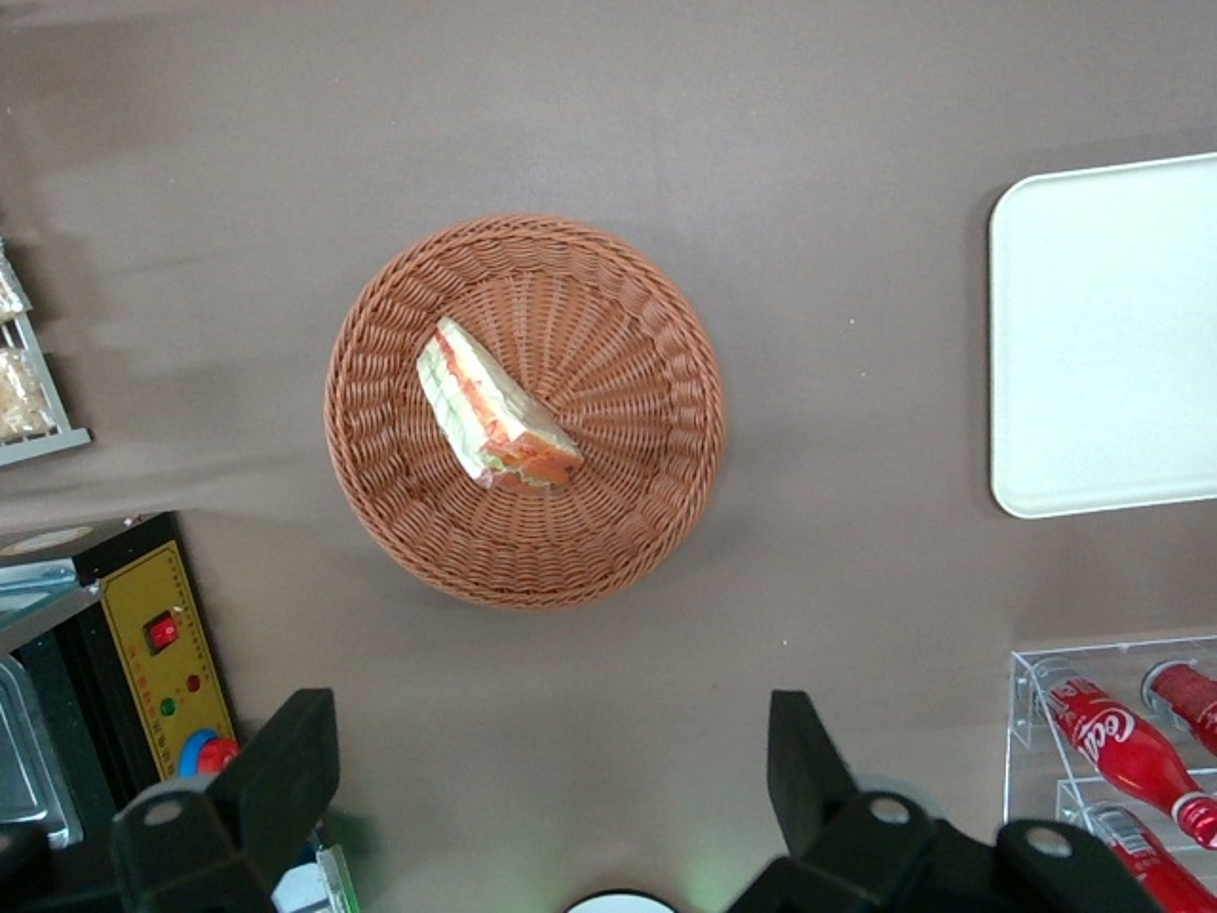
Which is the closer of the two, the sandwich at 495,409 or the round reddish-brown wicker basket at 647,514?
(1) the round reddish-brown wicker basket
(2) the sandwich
2
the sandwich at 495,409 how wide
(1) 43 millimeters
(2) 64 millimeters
2
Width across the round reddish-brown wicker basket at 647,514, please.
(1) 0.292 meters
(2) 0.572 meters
1
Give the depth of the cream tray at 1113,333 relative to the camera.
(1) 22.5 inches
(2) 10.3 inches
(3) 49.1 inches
1
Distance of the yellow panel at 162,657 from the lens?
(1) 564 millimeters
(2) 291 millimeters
1
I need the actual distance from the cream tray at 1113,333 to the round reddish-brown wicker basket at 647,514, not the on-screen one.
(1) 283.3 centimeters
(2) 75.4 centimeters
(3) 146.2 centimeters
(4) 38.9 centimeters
4
